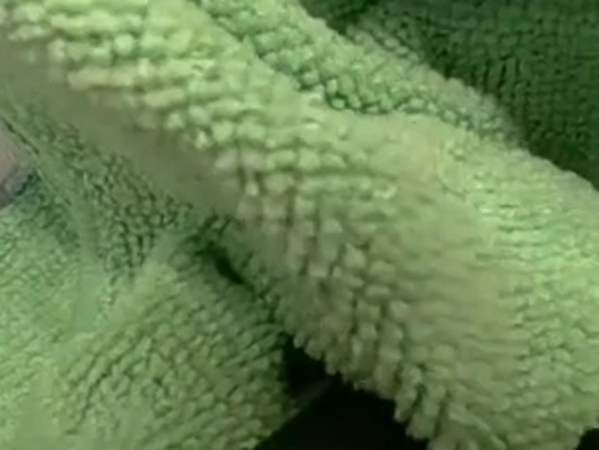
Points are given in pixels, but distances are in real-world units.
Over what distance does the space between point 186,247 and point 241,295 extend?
1.1 centimetres

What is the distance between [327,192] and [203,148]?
1.5 centimetres

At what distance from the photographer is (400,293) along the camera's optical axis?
0.07 m

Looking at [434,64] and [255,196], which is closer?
[255,196]

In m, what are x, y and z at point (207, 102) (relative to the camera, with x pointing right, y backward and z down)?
(-0.010, -0.076, -0.014)

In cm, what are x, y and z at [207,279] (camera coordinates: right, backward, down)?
(-1.2, -9.1, 0.7)

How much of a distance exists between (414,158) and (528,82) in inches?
1.25

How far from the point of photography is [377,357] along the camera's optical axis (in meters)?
0.07

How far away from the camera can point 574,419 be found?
0.208ft

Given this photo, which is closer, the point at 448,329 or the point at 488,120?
the point at 448,329

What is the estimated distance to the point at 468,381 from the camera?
0.221 feet

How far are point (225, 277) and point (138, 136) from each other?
23 millimetres

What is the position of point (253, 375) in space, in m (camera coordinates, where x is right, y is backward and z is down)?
(-0.006, -0.087, 0.020)

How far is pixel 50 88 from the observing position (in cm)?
8.0

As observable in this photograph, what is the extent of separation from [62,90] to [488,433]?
0.201 ft

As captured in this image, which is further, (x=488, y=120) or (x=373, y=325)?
(x=488, y=120)

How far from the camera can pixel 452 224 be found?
0.07 meters

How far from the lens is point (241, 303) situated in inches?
3.51

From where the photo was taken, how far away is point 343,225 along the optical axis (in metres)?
0.07

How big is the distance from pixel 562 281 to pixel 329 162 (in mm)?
30

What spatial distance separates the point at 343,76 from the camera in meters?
0.09
